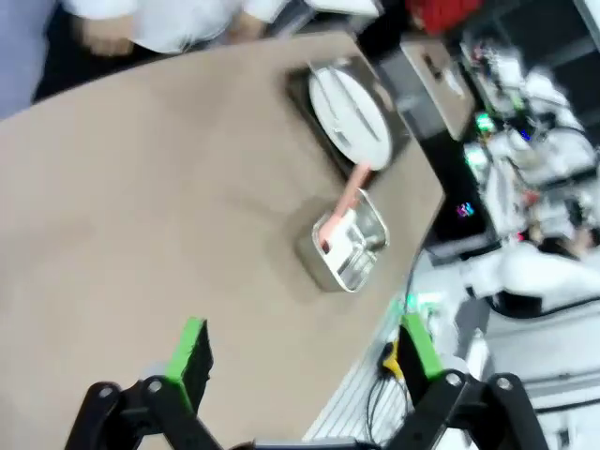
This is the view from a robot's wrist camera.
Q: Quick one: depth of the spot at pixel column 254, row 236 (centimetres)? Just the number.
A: 49.9
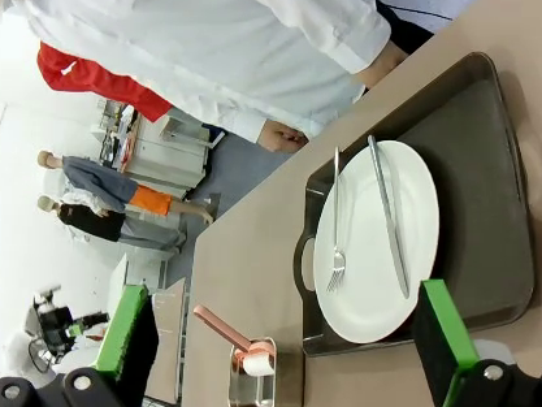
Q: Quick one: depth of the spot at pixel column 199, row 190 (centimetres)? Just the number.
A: 536.3
